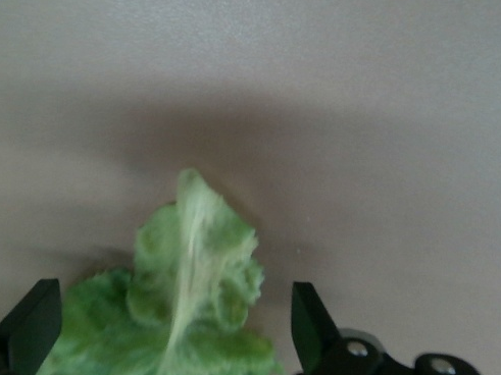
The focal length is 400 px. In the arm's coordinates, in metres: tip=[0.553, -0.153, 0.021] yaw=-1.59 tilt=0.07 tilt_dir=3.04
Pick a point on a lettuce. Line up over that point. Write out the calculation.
Lettuce: pixel (158, 326)
Where the gripper would land: (180, 282)
Offset right in the picture ≈ -0.011 m
Offset up in the picture ≈ -0.028 m
Picture right, in the arm's axes = (cos(yaw), sin(yaw)) = (cos(-1.59), sin(-1.59)) = (-0.019, -1.000)
Picture up, in the arm's axes = (-sin(yaw), cos(yaw)) = (1.000, -0.019)
Move = offset right × picture right + offset up × picture up = -0.011 × (-0.019, -1.000) + (-0.028) × (1.000, -0.019) = (-0.028, 0.012) m
New position = tip + move = (0.553, -0.153) + (-0.028, 0.012) = (0.525, -0.141) m
Length of the move = √((-0.028)² + 0.012²) = 0.030 m
Lined up already (within 0.02 m)? 0.030 ≥ 0.02, so no
